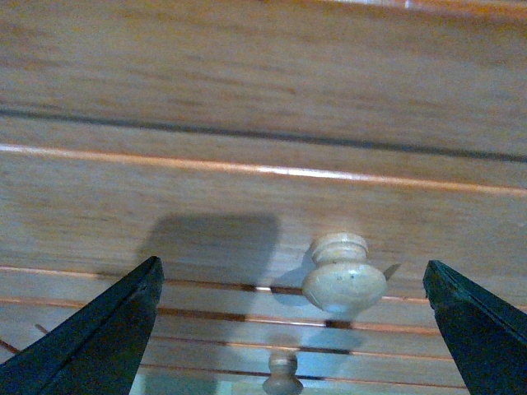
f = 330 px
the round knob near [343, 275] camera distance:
0.09 metres
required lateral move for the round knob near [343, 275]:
right
